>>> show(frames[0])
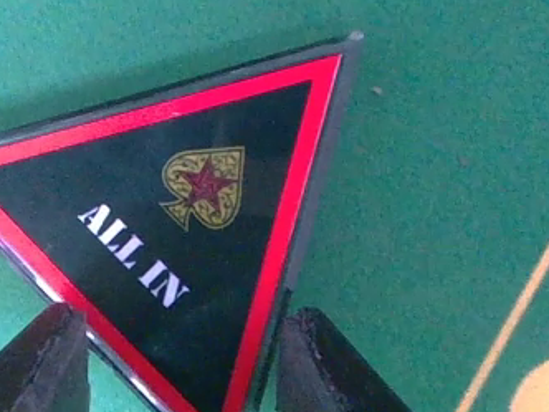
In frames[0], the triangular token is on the left.
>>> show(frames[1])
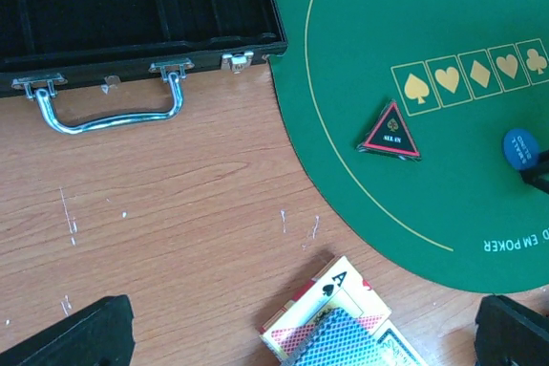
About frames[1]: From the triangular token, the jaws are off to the left as seen in the photo.
